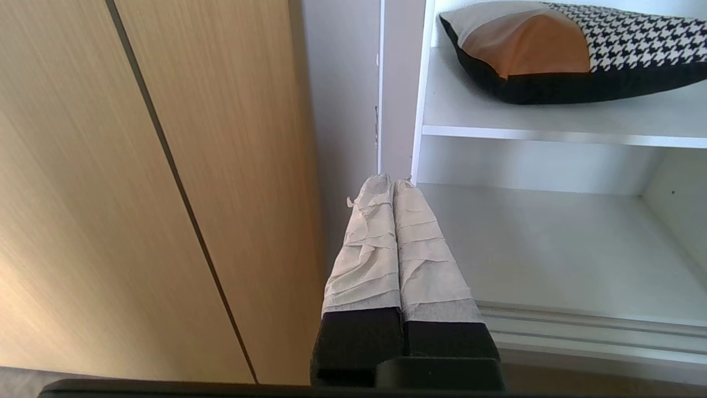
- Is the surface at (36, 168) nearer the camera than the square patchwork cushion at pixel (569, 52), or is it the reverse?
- the surface at (36, 168)
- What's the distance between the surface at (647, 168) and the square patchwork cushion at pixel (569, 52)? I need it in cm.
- approx. 71.9 cm
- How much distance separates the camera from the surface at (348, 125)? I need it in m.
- approx. 0.487 m
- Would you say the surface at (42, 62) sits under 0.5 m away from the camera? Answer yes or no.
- yes
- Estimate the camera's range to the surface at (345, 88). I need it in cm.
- approx. 45.6 cm
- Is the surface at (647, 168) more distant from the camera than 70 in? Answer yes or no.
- no
